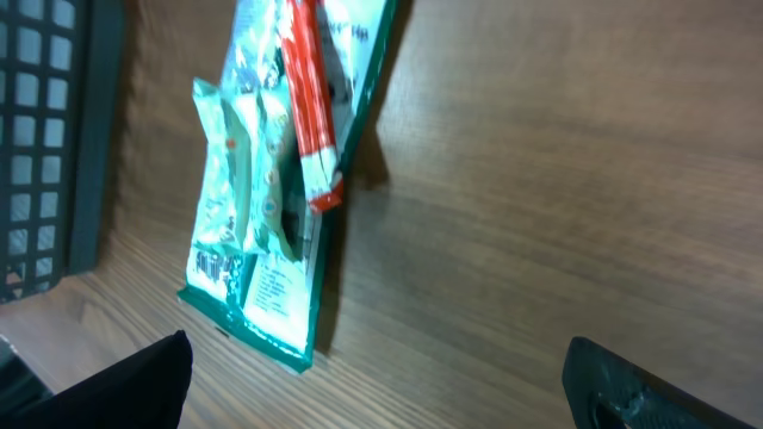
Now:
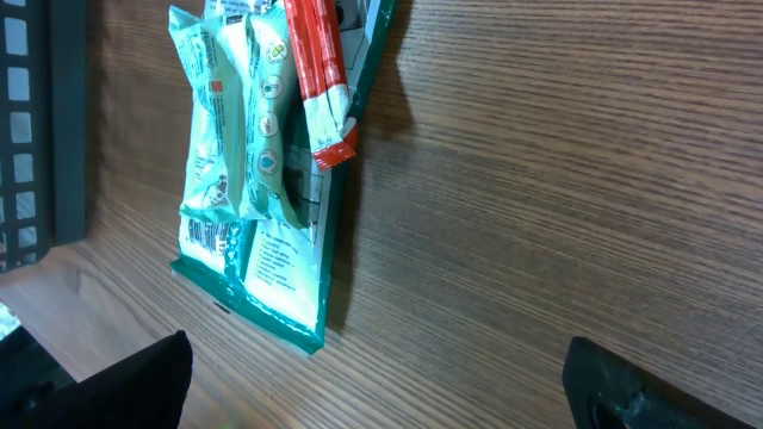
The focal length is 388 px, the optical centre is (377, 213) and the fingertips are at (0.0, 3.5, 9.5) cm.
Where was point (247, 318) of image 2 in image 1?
[244, 341]
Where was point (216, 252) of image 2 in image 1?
[219, 282]
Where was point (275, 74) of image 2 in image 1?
[279, 136]
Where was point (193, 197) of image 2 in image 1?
[204, 233]
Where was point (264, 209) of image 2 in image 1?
[264, 244]
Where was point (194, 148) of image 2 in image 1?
[206, 192]
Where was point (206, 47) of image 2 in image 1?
[224, 113]
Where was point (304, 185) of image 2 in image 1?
[299, 225]
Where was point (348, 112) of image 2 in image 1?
[336, 167]
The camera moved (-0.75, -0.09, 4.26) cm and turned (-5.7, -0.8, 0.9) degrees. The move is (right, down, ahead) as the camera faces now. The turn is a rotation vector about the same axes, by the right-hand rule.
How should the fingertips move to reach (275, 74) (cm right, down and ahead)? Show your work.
Match in image 1: (279, 136)
Lens distortion: small
Without the rotation = (279, 136) rotated by (5.7, 0.8, -0.9) degrees = (281, 97)
Disparity in y = 97 - 74 = 23 px
Pixels from centre = 97 - 213 = -116 px
Depth = (focal length * move down - pixels from centre * move ahead) / disparity = (388 * (-0.09) - (-116) * 4.26) / 23 = (-34.92 - (-494.16)) / 23 = 459.24 / 23 = 20.0 cm
Right of the camera = (x - centre x) * depth / focal length = (275 - 377) * 20.0 / 388 = -5.3 cm
Down from the camera = (y - centre y) * depth / focal length = (74 - 213) * 20.0 / 388 = -7.2 cm
Offset = (right, down, depth) - fingertips = (-5.3, -7.2, 20.0) - (0.0, 3.5, 9.5) = (-5.3, -10.7, 10.5) cm
Between the fingers? no
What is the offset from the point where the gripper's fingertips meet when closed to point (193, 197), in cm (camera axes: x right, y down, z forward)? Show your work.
Match in image 1: (204, 233)
Lens distortion: small
Without the rotation = (204, 233) rotated by (5.7, 0.8, -0.9) degrees = (211, 197)
Disparity in x = 211 - 193 = 18 px
Pixels from centre = 211 - 377 = -166 px
Depth = (focal length * move right - pixels from centre * move ahead) / disparity = (388 * (-0.75) - (-166) * 4.26) / 18 = (-291 - (-707.16)) / 18 = 416.16 / 18 = 23.1 cm
Right of the camera = (x - centre x) * depth / focal length = (193 - 377) * 23.1 / 388 = -11.0 cm
Down from the camera = (y - centre y) * depth / focal length = (197 - 213) * 23.1 / 388 = -1.0 cm
Offset = (right, down, depth) - fingertips = (-11.0, -1.0, 23.1) - (0.0, 3.5, 9.5) = (-11.0, -4.5, 13.6) cm
Between the fingers? no
